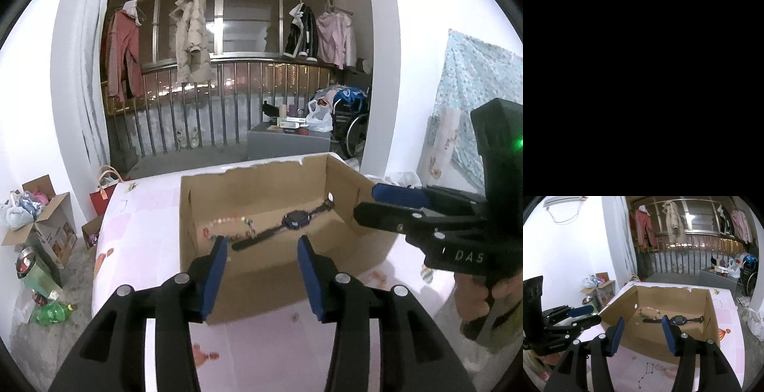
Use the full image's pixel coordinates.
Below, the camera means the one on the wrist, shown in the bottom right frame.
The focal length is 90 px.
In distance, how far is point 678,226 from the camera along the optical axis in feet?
3.934

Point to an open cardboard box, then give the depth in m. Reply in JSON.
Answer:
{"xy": [711, 324], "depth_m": 0.167}

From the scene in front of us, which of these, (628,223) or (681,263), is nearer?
(628,223)

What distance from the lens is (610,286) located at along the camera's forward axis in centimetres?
146.1

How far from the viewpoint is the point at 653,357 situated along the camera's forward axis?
217 millimetres

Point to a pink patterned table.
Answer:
(723, 316)

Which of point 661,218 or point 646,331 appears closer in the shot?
point 646,331

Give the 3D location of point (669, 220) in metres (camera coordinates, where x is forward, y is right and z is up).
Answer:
(1.152, 0.468, 1.299)

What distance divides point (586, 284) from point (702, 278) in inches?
65.34

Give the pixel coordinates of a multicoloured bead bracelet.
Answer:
(642, 314)

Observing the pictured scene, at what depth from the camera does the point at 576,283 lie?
125.1cm

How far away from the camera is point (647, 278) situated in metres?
2.242

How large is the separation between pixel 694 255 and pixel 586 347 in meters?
2.356

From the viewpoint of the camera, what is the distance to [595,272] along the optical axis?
4.919ft

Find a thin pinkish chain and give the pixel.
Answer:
(658, 313)

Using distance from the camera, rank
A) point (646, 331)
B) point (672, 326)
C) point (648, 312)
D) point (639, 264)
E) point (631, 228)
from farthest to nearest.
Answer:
point (639, 264)
point (631, 228)
point (648, 312)
point (646, 331)
point (672, 326)

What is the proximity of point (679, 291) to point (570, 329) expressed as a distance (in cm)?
31.8

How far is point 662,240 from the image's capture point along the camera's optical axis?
6.415 ft

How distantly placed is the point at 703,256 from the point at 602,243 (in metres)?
2.087

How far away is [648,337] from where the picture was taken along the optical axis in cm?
27.9

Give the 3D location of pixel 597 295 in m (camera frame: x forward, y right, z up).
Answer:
(1.326, -0.700, -0.003)

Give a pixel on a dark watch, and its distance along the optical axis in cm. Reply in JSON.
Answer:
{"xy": [678, 318], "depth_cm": 30.6}
